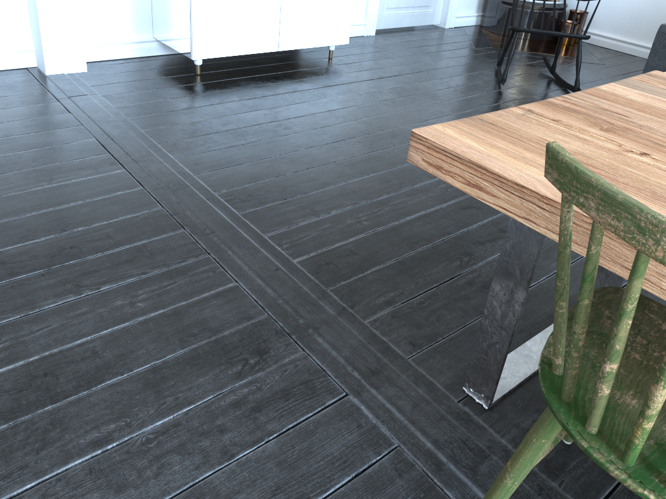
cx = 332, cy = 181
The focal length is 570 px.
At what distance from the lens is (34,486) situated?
3.67ft

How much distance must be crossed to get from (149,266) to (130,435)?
617 millimetres

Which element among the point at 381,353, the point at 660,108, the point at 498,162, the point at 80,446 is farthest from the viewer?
the point at 381,353

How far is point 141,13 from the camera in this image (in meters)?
3.60

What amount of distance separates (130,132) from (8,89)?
86cm

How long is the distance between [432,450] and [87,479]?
723 millimetres

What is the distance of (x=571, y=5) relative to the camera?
557 cm

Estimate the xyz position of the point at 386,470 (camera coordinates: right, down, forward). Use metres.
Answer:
(0.11, 0.62, 1.22)

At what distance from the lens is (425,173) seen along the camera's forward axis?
2.55 meters

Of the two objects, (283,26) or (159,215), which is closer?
(159,215)

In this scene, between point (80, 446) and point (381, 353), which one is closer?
point (80, 446)

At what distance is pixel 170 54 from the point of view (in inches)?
150

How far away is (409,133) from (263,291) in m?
1.50

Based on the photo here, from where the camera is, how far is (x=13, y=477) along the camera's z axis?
1.12 m

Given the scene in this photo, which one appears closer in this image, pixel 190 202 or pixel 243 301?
pixel 243 301

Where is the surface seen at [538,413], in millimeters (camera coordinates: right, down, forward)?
(501, 567, 1397)

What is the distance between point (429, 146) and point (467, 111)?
2.47 m

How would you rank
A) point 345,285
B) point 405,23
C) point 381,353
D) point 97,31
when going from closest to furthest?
point 381,353 < point 345,285 < point 97,31 < point 405,23

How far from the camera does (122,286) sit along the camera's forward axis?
1.67 m

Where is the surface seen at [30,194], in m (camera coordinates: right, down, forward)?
(-1.09, 0.05, 2.07)

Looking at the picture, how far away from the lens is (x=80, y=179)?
2.20 meters

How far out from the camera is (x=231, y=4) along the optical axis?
11.0ft

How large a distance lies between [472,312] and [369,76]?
2.34m
